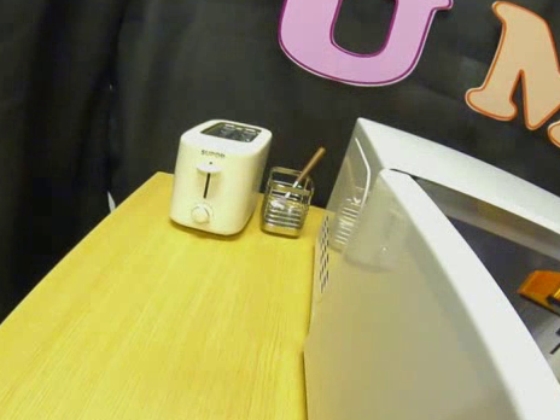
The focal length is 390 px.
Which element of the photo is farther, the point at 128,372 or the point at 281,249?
the point at 281,249

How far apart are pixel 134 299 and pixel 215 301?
0.319ft

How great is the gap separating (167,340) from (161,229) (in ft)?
0.83

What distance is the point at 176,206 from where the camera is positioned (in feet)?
1.90

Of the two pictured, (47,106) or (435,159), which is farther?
(47,106)

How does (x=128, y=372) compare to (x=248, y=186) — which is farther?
(x=248, y=186)

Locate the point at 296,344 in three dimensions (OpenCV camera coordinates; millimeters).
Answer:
(20, 169, 406)

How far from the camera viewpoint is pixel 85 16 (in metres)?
0.56

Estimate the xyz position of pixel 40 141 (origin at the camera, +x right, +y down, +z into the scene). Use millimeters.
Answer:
(-392, -153, 555)

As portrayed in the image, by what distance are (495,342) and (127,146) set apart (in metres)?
0.79

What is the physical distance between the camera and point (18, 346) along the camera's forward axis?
284 mm

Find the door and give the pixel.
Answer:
(438,392)

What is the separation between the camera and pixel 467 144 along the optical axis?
0.71m

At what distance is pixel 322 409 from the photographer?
27.6 centimetres

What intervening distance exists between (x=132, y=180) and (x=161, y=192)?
5.93 inches

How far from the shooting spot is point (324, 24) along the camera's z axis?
0.68 meters

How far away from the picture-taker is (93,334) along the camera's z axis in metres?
0.33

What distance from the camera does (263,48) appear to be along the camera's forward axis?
719mm
